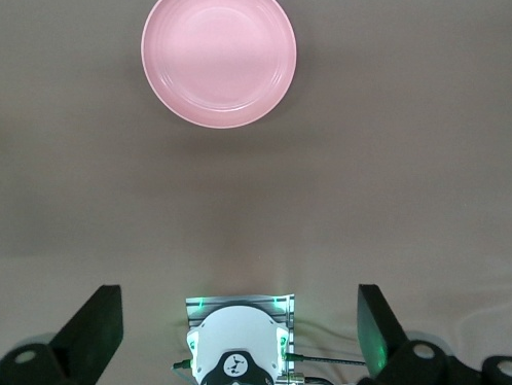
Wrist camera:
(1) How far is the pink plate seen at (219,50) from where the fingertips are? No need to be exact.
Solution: about 41cm
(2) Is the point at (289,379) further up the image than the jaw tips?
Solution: no
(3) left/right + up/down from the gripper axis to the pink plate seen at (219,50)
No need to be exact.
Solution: left by 5cm, then up by 15cm
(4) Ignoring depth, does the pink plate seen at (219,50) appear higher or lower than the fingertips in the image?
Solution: higher
